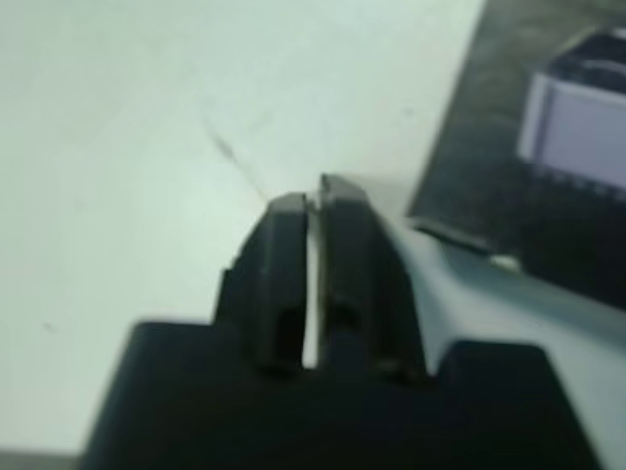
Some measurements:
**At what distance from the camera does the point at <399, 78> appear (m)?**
roughly 0.098 m

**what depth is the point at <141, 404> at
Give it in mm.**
roughly 48 mm

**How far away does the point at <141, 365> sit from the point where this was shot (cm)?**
roughly 5.1 cm

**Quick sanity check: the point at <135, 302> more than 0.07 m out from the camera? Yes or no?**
yes

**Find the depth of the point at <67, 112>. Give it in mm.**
roughly 137 mm

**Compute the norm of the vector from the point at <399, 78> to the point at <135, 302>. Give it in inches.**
roughly 3.5 in

